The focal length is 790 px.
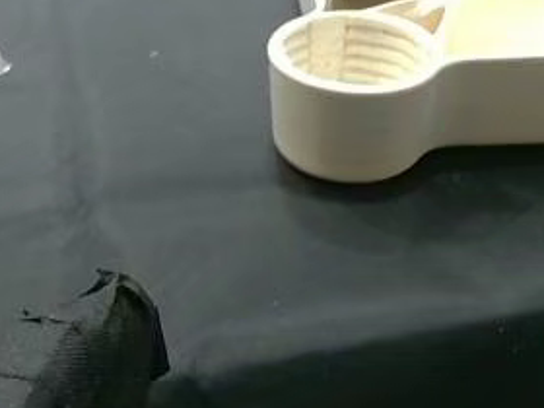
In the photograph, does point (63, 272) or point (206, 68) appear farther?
point (206, 68)

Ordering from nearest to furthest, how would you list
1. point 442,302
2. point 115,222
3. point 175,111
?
point 442,302, point 115,222, point 175,111

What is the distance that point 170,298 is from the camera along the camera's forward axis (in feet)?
0.748

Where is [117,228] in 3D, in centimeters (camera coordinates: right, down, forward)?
(-4.8, 0.8, 25.3)

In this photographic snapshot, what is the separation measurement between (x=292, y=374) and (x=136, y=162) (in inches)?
4.22

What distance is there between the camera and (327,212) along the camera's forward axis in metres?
0.256

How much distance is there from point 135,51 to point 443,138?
14.4 cm

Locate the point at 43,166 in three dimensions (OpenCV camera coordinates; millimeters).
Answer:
(-77, -13, 280)

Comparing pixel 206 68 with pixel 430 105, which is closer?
pixel 430 105

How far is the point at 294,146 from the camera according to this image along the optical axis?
0.268m

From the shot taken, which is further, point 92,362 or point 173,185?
point 173,185

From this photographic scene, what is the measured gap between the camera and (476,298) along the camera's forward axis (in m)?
0.222

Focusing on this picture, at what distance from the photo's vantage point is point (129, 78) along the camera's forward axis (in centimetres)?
32.7

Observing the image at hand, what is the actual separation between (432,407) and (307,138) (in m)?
0.096

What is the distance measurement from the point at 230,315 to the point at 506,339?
0.078 m

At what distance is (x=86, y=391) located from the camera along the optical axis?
8.4 cm

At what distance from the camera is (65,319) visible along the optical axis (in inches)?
3.49

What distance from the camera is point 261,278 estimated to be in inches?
9.18

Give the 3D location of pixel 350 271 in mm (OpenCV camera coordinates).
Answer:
(24, 20, 234)

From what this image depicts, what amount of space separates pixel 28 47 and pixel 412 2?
164mm

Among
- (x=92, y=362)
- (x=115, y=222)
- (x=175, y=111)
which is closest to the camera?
(x=92, y=362)

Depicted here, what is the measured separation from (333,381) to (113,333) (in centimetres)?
12.6

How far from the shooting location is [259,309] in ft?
0.733
